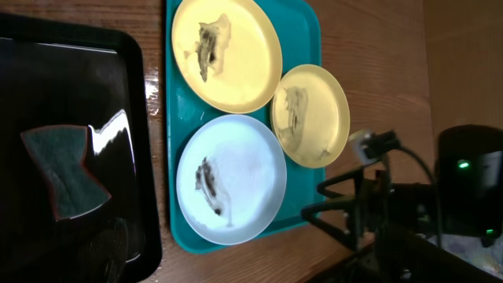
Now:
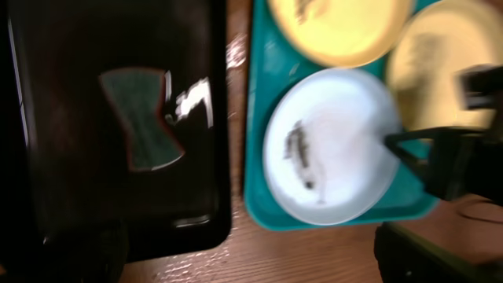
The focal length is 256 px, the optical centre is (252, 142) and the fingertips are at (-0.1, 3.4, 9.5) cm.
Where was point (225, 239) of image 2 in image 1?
[155, 271]
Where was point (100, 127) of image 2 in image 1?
[21, 182]
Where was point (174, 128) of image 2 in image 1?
[99, 174]
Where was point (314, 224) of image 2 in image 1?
[229, 244]
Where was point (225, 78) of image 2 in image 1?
[147, 126]
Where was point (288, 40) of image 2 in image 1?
[195, 94]
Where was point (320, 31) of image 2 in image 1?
[219, 87]
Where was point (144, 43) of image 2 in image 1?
[66, 102]
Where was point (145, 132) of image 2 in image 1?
[73, 181]
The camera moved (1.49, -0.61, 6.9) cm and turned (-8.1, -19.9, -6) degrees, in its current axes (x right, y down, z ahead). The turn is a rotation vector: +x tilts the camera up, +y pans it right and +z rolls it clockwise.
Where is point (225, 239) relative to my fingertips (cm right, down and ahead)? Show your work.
In image 1: (155, 271)
Lens distortion: small
Without the rotation = (155, 271) rotated by (8.1, 19.9, 6) degrees = (241, 216)
Disparity in y = 216 − 239 = -23 px
Pixels from centre = 216 − 142 = 74 px
Depth = (focal length × move down − pixels from centre × move ahead) ÷ disparity = (256 × (-0.61) − 74 × 6.9) ÷ (-23) = (-156.16 − 510.6) ÷ (-23) = -666.76 ÷ (-23) = 29.0 cm
Right of the camera = (x − centre x) × depth ÷ focal length = (225 − 252) × 29.0 ÷ 256 = -3.1 cm
Down from the camera = (y − centre y) × depth ÷ focal length = (239 − 142) × 29.0 ÷ 256 = 11.0 cm
Offset = (right, down, depth) − fingertips = (-3.1, 11.0, 29.0) − (-0.1, 3.4, 9.5) = (-3.0, 7.6, 19.5) cm
Between the fingers? no
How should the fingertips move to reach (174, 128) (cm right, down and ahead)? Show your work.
In image 1: (99, 174)
Lens distortion: small
Without the rotation = (99, 174) rotated by (8.1, 19.9, 6) degrees = (202, 126)
Disparity in x = 202 − 174 = 28 px
Pixels from centre = 202 − 252 = -50 px
Depth = (focal length × move right − pixels from centre × move ahead) ÷ disparity = (256 × 1.49 − (-50) × 6.9) ÷ 28 = (381.44 − (-345)) ÷ 28 = 726.44 ÷ 28 = 25.9 cm
Right of the camera = (x − centre x) × depth ÷ focal length = (174 − 252) × 25.9 ÷ 256 = -7.9 cm
Down from the camera = (y − centre y) × depth ÷ focal length = (128 − 142) × 25.9 ÷ 256 = -1.4 cm
Offset = (right, down, depth) − fingertips = (-7.9, -1.4, 25.9) − (-0.1, 3.4, 9.5) = (-7.8, -4.8, 16.4) cm
Between the fingers? no
